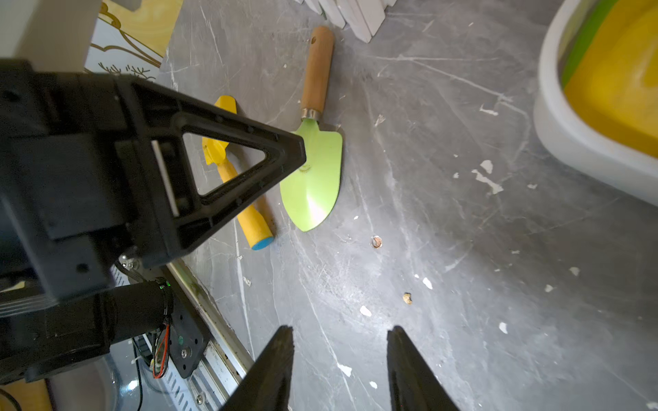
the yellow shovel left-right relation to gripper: Left.
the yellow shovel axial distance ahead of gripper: 14.4 cm.
